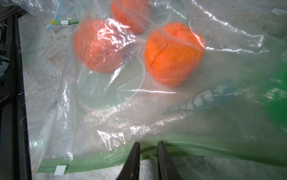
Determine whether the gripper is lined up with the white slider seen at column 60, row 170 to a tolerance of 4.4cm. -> No
